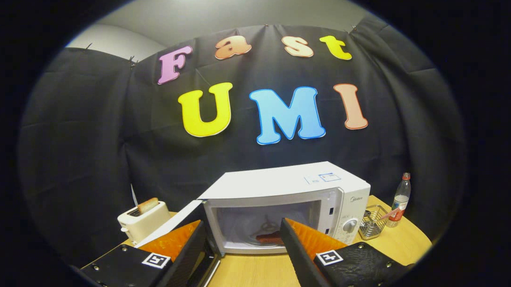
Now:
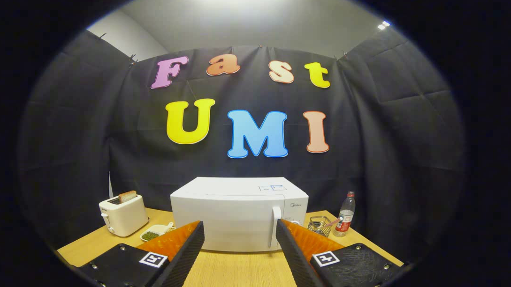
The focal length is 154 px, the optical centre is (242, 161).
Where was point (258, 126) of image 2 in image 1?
[287, 105]
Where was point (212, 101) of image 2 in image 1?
[229, 85]
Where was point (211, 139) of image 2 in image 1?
[236, 126]
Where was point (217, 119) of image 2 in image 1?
[237, 103]
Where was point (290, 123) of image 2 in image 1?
[322, 98]
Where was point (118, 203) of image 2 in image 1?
[139, 215]
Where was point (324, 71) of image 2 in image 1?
[341, 44]
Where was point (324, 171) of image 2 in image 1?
[367, 151]
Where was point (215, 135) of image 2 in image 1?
[239, 121]
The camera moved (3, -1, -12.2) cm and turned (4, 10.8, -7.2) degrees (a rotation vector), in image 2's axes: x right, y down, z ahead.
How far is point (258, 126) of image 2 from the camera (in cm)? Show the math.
Match in image 1: (287, 105)
Lens distortion: too large to triangulate
Depth ≈ 84.9 cm
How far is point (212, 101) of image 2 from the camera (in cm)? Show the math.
Match in image 1: (229, 85)
Lens distortion: too large to triangulate
Depth ≈ 84.0 cm
